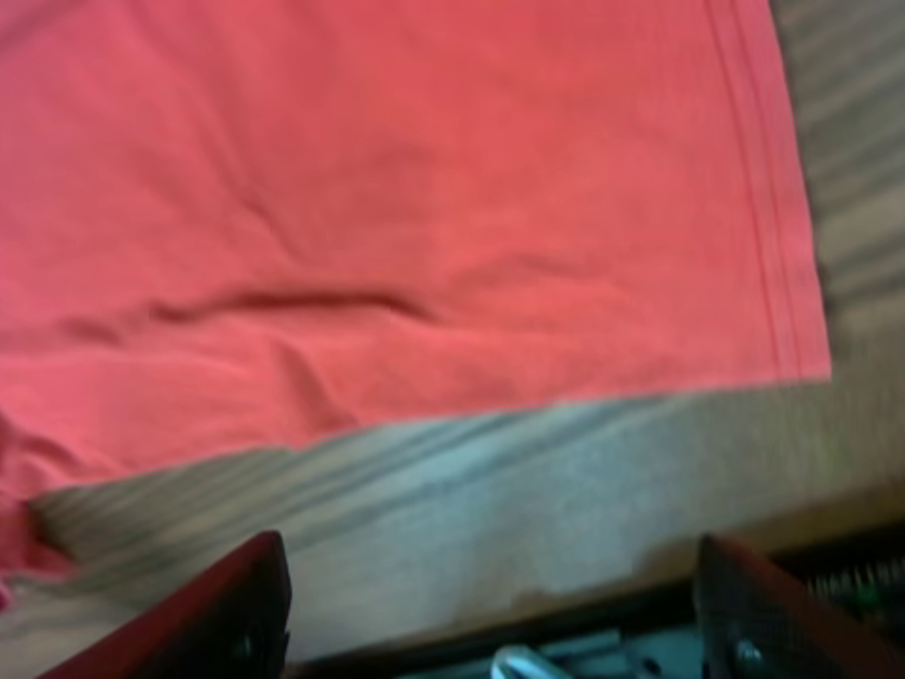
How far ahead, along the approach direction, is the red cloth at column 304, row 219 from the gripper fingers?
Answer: 0.141 meters along the approach axis.
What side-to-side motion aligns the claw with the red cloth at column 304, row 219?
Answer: My estimate is 0.072 meters left.
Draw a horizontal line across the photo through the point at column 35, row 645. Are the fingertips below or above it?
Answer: In the photo, the fingertips are above the point at column 35, row 645.
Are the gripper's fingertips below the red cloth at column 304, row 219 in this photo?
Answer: Yes.
